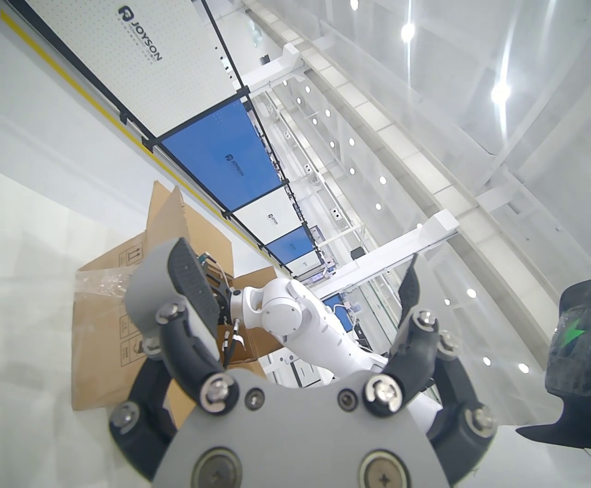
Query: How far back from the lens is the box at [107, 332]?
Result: 30.8 centimetres.
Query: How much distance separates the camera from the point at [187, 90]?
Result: 197.2 centimetres.
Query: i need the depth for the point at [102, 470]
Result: 27.0 centimetres.
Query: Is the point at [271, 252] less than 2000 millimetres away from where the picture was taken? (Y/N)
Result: N.
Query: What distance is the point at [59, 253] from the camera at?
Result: 36.6 centimetres.
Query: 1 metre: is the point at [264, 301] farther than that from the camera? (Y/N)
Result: N.
